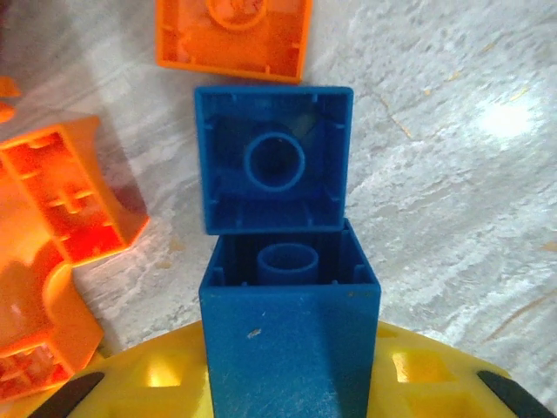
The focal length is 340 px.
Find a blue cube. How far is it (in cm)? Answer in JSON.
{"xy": [273, 143], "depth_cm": 7.6}
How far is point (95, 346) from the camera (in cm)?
10.6
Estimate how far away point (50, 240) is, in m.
0.086
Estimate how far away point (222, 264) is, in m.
0.073
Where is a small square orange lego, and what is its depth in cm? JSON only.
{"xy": [238, 38], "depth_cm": 7.8}
